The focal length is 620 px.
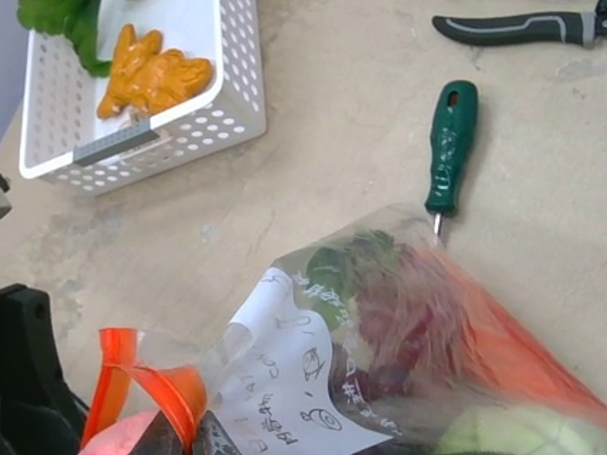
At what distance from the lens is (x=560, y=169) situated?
40.3cm

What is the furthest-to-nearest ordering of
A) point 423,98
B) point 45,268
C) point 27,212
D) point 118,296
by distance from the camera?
1. point 27,212
2. point 45,268
3. point 118,296
4. point 423,98

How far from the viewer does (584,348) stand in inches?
14.40

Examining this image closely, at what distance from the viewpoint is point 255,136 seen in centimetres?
50.6

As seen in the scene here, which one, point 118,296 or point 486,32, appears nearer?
point 486,32

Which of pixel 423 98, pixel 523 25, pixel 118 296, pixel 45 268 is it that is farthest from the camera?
pixel 45 268

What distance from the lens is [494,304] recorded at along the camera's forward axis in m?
0.380

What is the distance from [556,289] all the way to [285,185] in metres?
0.201

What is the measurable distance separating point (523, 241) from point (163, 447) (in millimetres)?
333

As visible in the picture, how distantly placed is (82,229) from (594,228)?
0.420m

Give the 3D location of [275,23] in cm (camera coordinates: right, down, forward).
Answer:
(-2.6, -17.3, 54.4)

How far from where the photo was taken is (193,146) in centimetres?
50.0

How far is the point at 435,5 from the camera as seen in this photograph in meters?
0.480

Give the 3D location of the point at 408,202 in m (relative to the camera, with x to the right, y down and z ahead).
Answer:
(0.068, -0.016, 0.436)

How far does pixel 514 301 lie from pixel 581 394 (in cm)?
6.4

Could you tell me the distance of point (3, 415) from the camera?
0.847 ft

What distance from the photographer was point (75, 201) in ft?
1.936

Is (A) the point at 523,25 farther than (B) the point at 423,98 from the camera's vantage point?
No

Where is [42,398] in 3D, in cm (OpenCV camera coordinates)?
(-11.5, 7.6, 25.6)

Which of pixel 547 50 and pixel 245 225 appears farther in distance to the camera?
pixel 245 225

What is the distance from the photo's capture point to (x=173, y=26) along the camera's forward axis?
0.594 m

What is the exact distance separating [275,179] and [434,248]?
14.8 centimetres

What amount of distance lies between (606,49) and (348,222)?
185mm
